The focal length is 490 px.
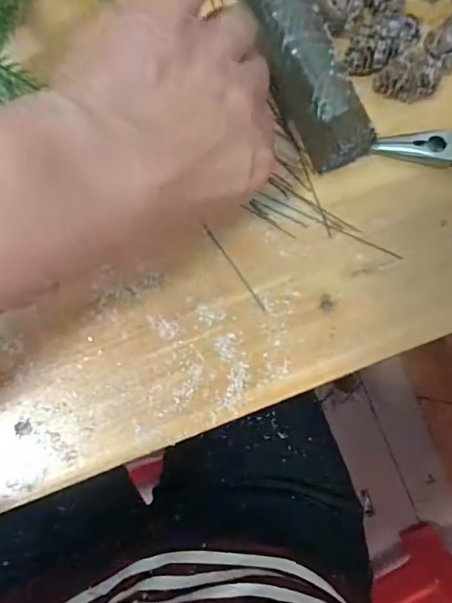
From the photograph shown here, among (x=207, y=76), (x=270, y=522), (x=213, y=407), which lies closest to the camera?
(x=207, y=76)

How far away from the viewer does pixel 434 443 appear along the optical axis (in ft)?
3.092

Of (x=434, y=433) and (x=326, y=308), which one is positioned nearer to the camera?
(x=326, y=308)

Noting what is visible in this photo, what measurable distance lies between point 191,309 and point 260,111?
0.105 m

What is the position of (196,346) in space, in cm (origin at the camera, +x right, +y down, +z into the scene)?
(-1.5, 2.4, 26.4)

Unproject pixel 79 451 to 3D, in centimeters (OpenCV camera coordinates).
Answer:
(-7.5, 7.8, 25.5)

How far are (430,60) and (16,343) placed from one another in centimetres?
26.0

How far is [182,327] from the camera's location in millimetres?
264

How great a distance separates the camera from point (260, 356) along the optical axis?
0.265m

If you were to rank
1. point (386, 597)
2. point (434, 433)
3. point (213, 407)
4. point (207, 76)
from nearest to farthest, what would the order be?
point (207, 76), point (213, 407), point (386, 597), point (434, 433)

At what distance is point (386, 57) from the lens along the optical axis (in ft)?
0.899

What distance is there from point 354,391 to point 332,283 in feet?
2.497

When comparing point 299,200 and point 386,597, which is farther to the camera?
point 386,597

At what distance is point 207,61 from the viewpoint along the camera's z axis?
193 mm

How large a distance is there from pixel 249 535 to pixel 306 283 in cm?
24.7

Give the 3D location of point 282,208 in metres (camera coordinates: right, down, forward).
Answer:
(0.032, -0.050, 0.275)

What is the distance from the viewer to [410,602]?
74.5 cm

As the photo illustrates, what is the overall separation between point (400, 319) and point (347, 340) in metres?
0.032

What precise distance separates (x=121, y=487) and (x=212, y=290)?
0.221 metres

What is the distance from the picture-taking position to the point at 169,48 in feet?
0.611

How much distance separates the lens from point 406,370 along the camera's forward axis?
994mm

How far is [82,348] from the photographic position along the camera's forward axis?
0.853 feet

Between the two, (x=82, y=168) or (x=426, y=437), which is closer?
(x=82, y=168)
